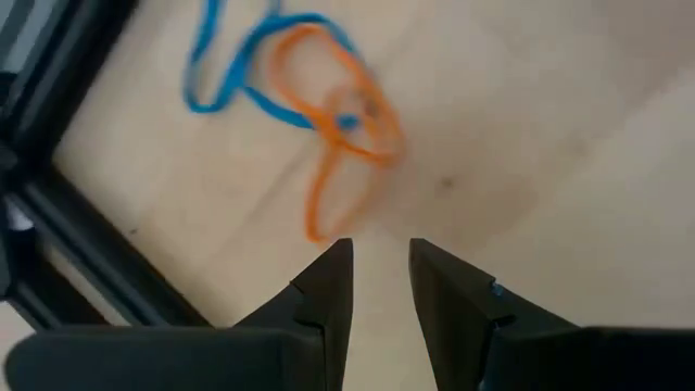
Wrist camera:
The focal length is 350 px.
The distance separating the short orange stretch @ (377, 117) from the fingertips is 6.9 centimeters.
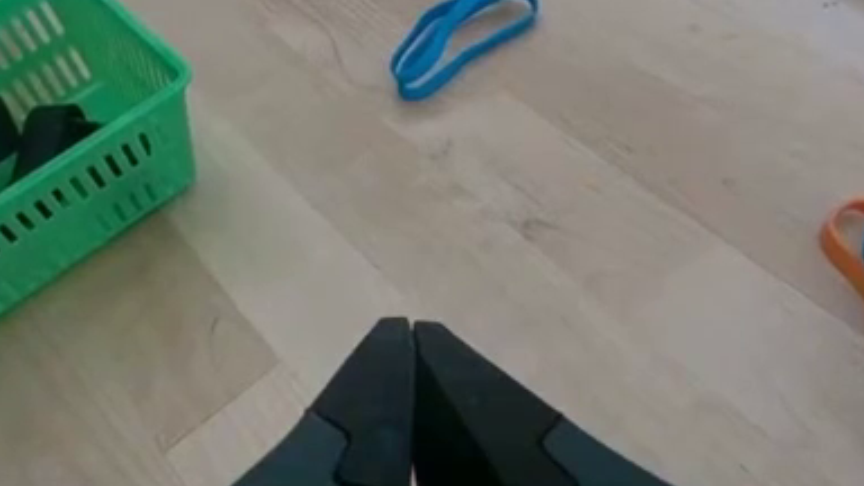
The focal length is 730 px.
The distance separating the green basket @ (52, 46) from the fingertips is 27.1 centimeters.
